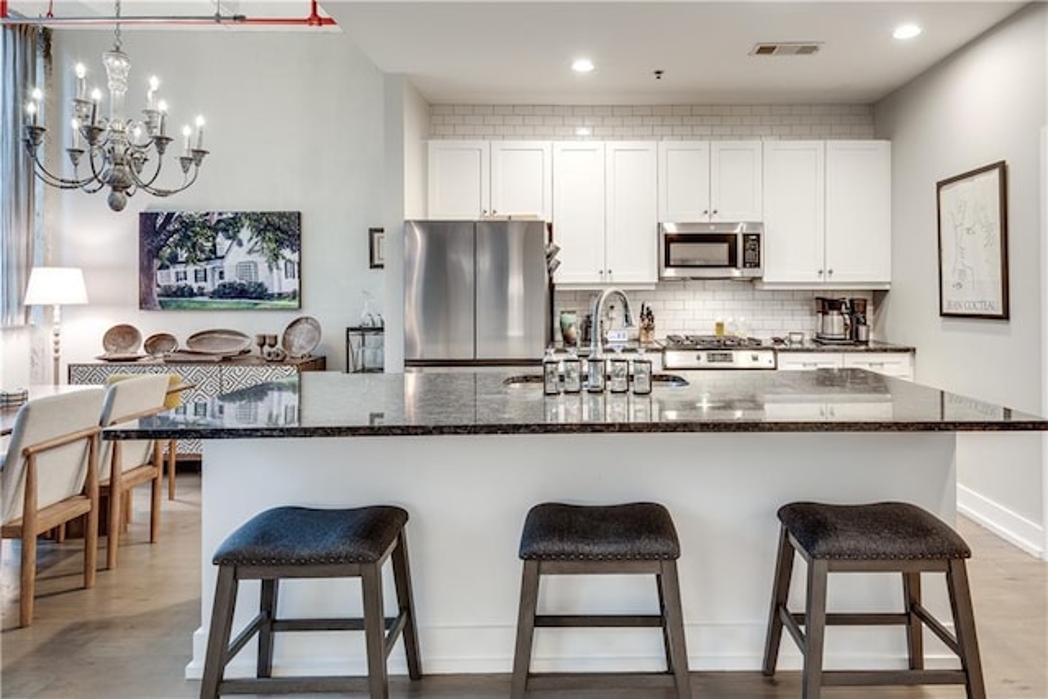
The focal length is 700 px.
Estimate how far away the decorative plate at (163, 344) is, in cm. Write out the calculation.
Edges: (143, 346), (177, 341)
True span ~ 28.0 cm
Span in pixels = sqrt((177 - 143)**2 + (346 - 341)**2) = 34 px
Distance = focal length * true span / span in pixels = 700 * 28.0 / 34 = 576.5 cm
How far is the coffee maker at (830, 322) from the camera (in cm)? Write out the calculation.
Edges: (832, 297), (832, 341)
True span ~ 32.0 cm
Span in pixels = 341 - 297 = 44 px
Distance = focal length * true span / span in pixels = 700 * 32.0 / 44 = 509.1 cm
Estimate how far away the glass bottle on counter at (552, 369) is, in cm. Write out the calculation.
Edges: (550, 347), (552, 395)
True span ~ 16.5 cm
Span in pixels = sqrt((552 - 550)**2 + (395 - 347)**2) = 48 px
Distance = focal length * true span / span in pixels = 700 * 16.5 / 48 = 240.6 cm
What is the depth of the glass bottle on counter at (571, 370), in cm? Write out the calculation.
Edges: (571, 347), (572, 393)
True span ~ 15.8 cm
Span in pixels = sqrt((572 - 571)**2 + (393 - 347)**2) = 46 px
Distance = focal length * true span / span in pixels = 700 * 15.8 / 46 = 240.4 cm
